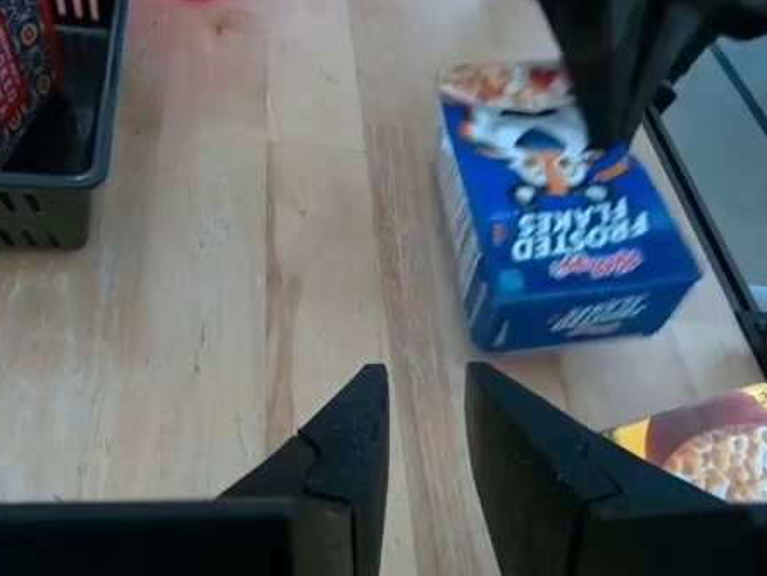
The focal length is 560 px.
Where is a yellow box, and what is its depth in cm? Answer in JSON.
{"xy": [724, 442], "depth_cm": 17.9}
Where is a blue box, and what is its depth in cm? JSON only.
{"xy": [576, 262], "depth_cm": 19.2}
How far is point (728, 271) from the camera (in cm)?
29.0
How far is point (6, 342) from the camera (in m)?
0.178
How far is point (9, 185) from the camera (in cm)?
15.3
